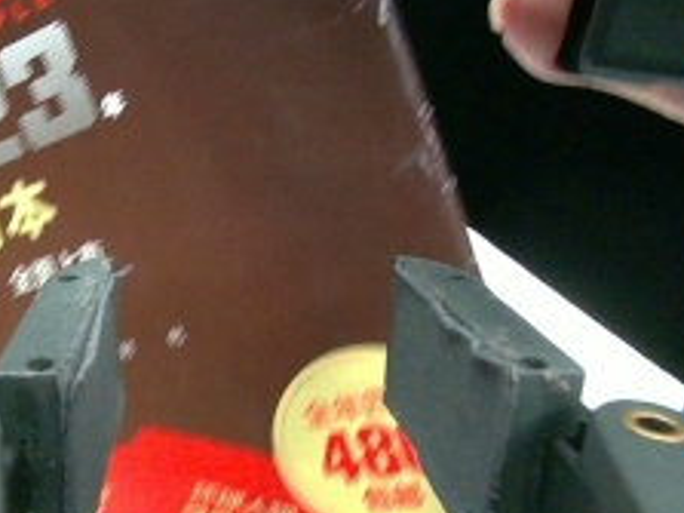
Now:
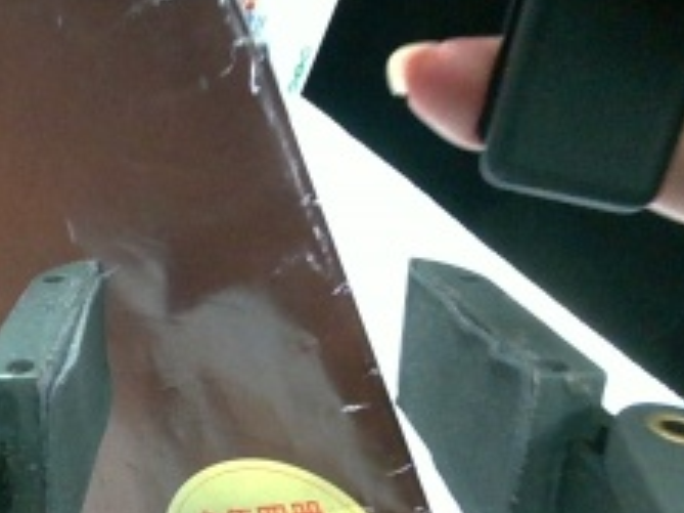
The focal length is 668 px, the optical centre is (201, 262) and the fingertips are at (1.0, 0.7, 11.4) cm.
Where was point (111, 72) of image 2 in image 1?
[257, 11]
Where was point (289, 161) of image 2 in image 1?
[408, 78]
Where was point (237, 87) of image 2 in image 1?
[367, 20]
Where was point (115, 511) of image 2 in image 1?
[227, 410]
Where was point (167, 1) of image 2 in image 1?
out of view
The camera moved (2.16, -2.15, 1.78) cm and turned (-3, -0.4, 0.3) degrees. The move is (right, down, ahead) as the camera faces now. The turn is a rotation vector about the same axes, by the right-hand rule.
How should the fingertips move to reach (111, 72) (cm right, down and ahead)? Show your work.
In image 1: (257, 11)
Lens distortion: small
Corrected for the turn = (257, 11) rotated by (3, 0.4, -0.3) degrees = (262, -30)
Parallax in x = 262 - 111 = 151 px
Pixels from centre = 262 - 201 = 61 px
Depth = (focal length * move right - pixels from centre * move ahead) / parallax = (668 * 2.16 - 61 * 1.78) / 151 = (1442.88 - 108.58) / 151 = 1334.3 / 151 = 8.8 cm
Right of the camera = (x - centre x) * depth / focal length = (111 - 201) * 8.8 / 668 = -1.2 cm
Down from the camera = (y - centre y) * depth / focal length = (72 - 262) * 8.8 / 668 = -2.5 cm
Offset = (right, down, depth) - fingertips = (-1.2, -2.5, 8.8) - (1.0, 0.7, 11.4) = (-2.2, -3.2, -2.6) cm
Is that point where the fingertips would close? no
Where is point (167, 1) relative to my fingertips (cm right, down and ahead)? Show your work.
In image 1: out of view, so can't triangulate
Depth ≈ 8.8 cm
Right of the camera = (x - centre x) * depth / focal length = (167 - 201) * 8.8 / 668 = -0.4 cm
Down from the camera = (y - centre y) * depth / focal length = (1 - 262) * 8.8 / 668 = -3.4 cm
Offset = (right, down, depth) - fingertips = (-0.4, -3.4, 8.8) - (1.0, 0.7, 11.4) = (-1.4, -4.1, -2.6) cm
Is that point where the fingertips would close? no
